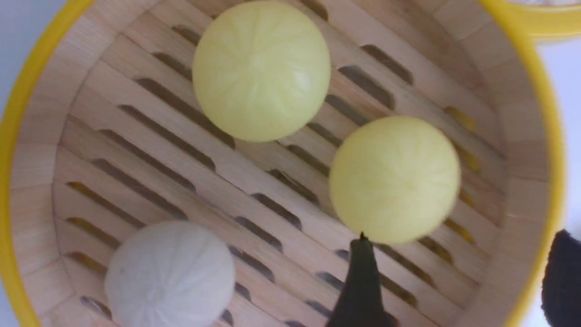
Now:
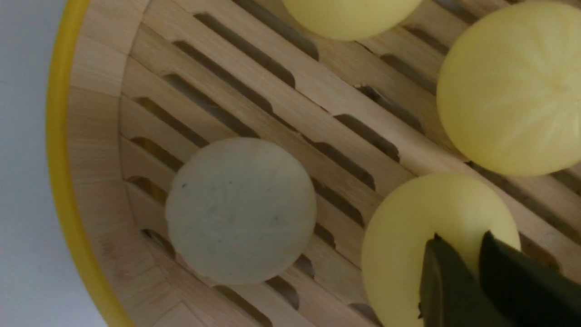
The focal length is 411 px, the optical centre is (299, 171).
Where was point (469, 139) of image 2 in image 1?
[352, 218]
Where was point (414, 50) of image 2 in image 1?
[311, 141]
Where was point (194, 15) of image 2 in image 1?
[119, 106]
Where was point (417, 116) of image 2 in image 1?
[315, 193]
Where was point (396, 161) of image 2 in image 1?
[300, 230]
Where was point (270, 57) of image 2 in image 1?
[192, 145]
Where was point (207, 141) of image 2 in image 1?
[137, 220]
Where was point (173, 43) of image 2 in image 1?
[100, 132]
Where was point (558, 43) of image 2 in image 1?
[408, 156]
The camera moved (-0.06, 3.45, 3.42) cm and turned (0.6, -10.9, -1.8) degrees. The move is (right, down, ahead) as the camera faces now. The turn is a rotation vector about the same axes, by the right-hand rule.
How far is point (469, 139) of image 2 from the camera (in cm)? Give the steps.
Match in image 1: (352, 218)
Lens distortion: small
With the camera's turn undone = (352, 218) rotated by (-0.6, 10.9, 1.8) degrees = (433, 228)
Parallax in y = 228 − 139 = 89 px
Pixels from centre = 228 − 171 = 57 px
Depth = (focal length × move down − pixels from centre × move ahead) / parallax = (411 × 3.45 − 57 × 3.42) / 89 = (1417.95 − 194.94) / 89 = 1223.01 / 89 = 13.7 cm
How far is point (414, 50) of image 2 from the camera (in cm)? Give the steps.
Match in image 1: (311, 141)
Lens distortion: small
With the camera's turn undone = (311, 141) rotated by (-0.6, 10.9, 1.8) degrees = (392, 146)
Parallax in y = 146 − 50 = 96 px
Pixels from centre = 146 − 171 = -25 px
Depth = (focal length × move down − pixels from centre × move ahead) / parallax = (411 × 3.45 − (-25) × 3.42) / 96 = (1417.95 − (-85.5)) / 96 = 1503.45 / 96 = 15.7 cm
